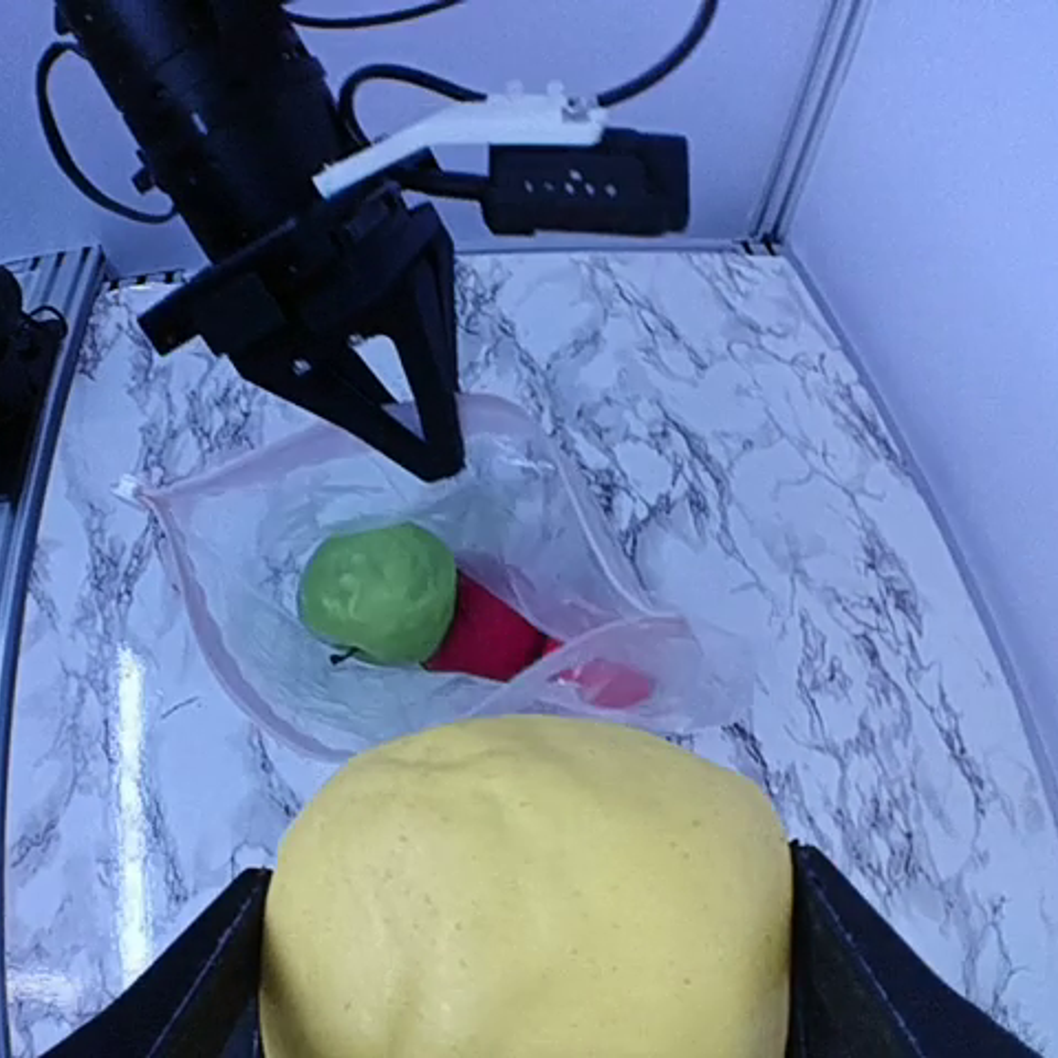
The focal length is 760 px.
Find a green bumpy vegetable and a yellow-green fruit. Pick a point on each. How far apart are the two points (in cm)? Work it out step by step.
Green bumpy vegetable: pixel (380, 585), depth ≈ 34.9 cm
Yellow-green fruit: pixel (512, 887), depth ≈ 7.1 cm
Difference in the image plane ≈ 6.0 cm
Depth difference = 34.9 - 7.1 = 27.8 cm
Distance = √(difference in the image plane² + depth difference²) = √(6.0² + 27.8²) = 28.4 cm
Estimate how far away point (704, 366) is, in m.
0.64
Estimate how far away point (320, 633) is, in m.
0.36
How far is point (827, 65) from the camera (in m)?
0.61
